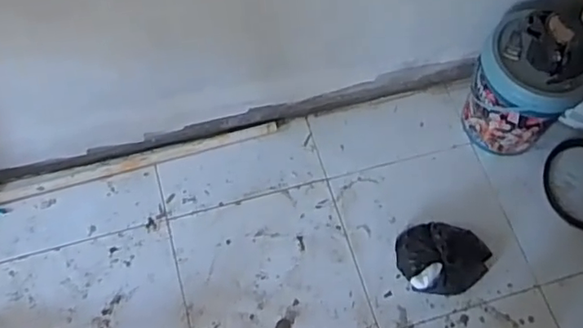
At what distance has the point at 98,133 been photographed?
1.832 m

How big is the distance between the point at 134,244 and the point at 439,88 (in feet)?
3.779

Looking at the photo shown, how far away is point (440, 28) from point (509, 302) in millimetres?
885

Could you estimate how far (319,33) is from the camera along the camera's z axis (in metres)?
1.834

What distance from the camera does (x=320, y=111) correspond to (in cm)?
202.7

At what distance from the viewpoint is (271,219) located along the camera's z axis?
1.870 metres

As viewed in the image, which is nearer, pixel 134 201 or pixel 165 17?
pixel 165 17

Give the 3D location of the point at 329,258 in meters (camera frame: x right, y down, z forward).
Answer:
(0.118, 0.289, 1.797)

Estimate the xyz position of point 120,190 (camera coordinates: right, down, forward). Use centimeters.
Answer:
(-54.5, 8.5, 190.0)

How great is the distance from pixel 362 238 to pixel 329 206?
0.148m

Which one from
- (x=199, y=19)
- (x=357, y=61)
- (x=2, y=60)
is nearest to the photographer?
(x=2, y=60)

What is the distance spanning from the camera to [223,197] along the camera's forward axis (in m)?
1.901

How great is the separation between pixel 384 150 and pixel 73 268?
1.050m

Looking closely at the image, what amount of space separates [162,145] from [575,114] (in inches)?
55.38

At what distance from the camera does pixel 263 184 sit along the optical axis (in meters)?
1.922

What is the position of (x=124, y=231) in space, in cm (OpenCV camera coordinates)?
(-51.9, 20.9, 184.8)

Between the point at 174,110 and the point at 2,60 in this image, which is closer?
the point at 2,60

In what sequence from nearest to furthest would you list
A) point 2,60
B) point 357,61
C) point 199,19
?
point 2,60, point 199,19, point 357,61

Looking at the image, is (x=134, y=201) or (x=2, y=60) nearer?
(x=2, y=60)

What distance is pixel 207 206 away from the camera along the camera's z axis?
1893mm

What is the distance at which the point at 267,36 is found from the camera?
1808 millimetres

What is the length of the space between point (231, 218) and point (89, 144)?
0.492 metres

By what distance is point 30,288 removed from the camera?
5.802 feet
